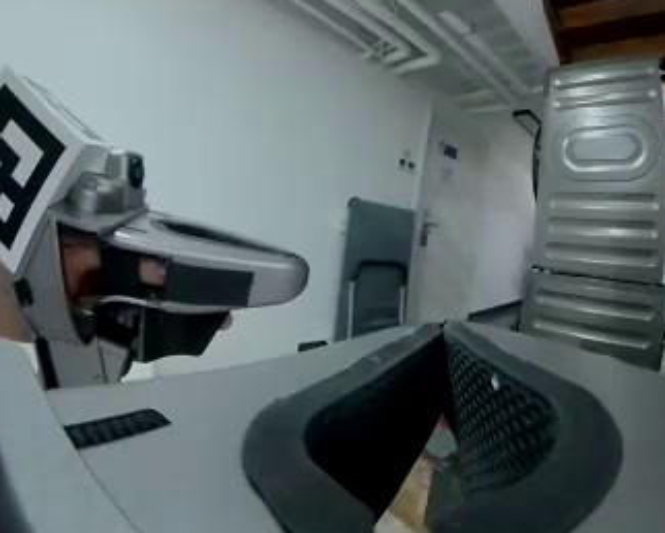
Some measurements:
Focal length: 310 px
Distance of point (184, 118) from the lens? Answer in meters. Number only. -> 1.56
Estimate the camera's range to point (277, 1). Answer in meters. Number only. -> 1.58
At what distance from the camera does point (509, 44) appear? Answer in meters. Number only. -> 1.73
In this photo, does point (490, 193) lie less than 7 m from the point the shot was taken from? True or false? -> true
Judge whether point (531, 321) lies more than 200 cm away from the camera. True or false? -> false
